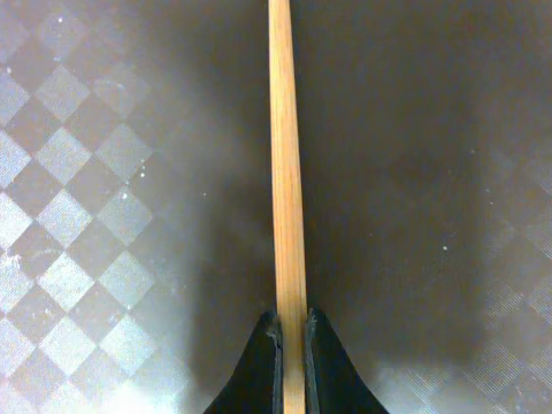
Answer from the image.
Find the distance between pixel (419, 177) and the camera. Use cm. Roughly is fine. 10
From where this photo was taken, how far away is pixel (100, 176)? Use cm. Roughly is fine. 11
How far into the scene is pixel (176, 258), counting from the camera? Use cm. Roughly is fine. 10
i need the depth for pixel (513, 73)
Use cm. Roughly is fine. 10
